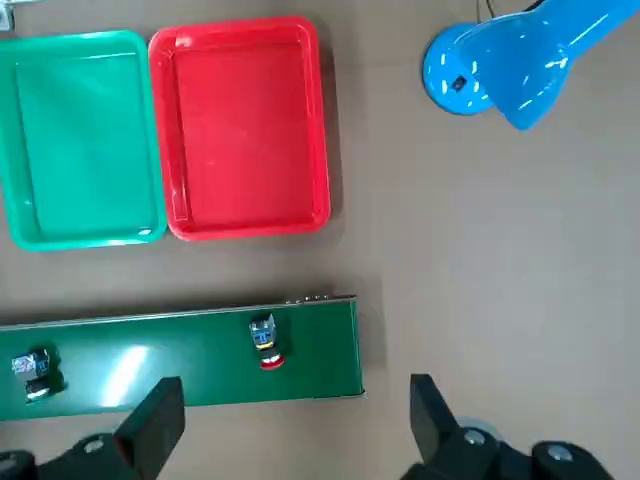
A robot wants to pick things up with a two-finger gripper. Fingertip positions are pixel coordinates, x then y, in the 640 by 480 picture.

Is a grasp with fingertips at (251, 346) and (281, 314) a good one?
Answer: Yes

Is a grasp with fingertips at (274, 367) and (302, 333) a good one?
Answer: No

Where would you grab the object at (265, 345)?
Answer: [[252, 343], [284, 337]]

